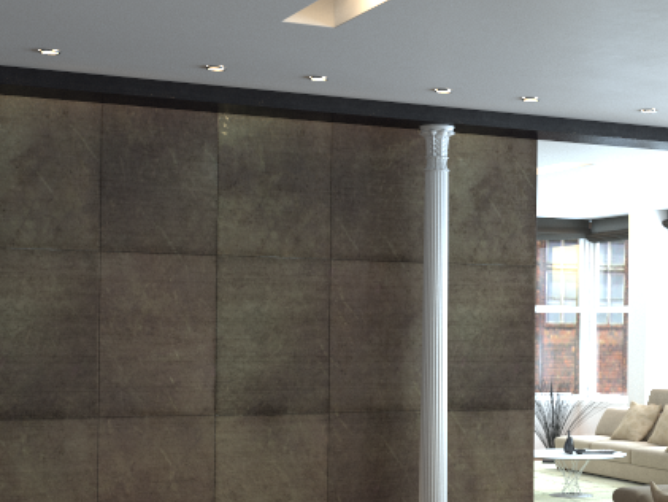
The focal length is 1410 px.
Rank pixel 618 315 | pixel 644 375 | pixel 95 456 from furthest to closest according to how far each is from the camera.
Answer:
pixel 618 315, pixel 644 375, pixel 95 456

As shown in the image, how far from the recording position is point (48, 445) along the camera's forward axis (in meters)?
8.62

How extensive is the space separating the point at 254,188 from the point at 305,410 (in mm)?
1465

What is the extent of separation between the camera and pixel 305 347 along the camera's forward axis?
921cm

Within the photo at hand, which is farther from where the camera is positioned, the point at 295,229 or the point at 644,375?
the point at 644,375

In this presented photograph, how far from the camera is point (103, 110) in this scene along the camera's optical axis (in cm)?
883

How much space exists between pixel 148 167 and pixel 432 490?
2.73 meters

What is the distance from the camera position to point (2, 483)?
27.9ft

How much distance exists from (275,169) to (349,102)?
2.22ft

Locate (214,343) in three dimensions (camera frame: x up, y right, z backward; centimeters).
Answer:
(-59, -74, -901)

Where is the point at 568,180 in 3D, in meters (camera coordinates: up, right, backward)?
(0.68, 2.25, -13.41)

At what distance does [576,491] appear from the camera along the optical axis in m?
13.1

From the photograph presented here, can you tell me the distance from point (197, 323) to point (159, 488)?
3.43 ft

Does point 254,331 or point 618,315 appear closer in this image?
point 254,331

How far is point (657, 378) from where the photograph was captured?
1629 centimetres

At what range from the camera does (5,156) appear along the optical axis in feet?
28.3

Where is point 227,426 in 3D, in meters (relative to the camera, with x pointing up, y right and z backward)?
(-1.11, -0.66, -9.01)

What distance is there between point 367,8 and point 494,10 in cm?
58

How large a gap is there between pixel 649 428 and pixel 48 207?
786 cm

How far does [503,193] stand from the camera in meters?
9.77

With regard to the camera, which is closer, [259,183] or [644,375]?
[259,183]

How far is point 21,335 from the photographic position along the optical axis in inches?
339

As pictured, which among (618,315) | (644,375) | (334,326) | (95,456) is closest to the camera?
(95,456)
